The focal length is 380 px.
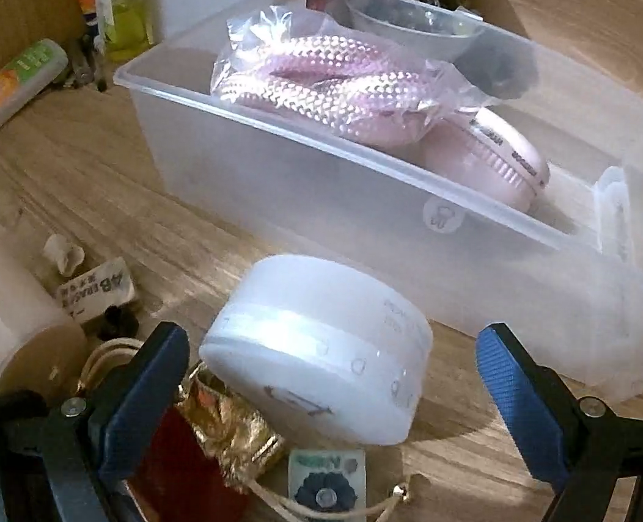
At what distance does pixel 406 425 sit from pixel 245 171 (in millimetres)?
102

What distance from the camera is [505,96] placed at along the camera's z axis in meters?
0.204

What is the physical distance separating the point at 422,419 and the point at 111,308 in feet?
0.430

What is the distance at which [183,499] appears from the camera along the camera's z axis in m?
0.097

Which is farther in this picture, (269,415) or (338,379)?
(269,415)

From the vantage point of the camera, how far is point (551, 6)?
21.4 cm

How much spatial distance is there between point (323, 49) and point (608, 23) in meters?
0.284

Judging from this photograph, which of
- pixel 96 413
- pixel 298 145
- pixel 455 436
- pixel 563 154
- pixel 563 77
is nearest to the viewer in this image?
pixel 96 413

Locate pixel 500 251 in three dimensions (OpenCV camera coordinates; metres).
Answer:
(0.053, -0.002, 0.103)

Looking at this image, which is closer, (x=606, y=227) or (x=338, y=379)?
(x=338, y=379)

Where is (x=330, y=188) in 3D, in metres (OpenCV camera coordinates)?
(0.003, -0.023, 0.120)

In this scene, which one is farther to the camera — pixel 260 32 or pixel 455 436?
pixel 455 436

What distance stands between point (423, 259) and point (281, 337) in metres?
0.064

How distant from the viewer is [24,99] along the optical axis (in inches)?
8.79

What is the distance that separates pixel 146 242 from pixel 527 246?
16.1 cm

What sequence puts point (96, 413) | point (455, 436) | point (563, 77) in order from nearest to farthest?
point (96, 413) → point (455, 436) → point (563, 77)

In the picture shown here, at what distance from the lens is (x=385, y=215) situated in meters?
0.117

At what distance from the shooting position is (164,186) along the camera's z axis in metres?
0.190

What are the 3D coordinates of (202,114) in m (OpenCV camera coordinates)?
(-0.042, -0.050, 0.119)

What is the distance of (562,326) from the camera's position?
0.116 metres

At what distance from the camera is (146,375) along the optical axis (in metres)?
0.083

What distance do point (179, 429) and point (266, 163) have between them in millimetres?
94

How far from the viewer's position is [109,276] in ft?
0.479
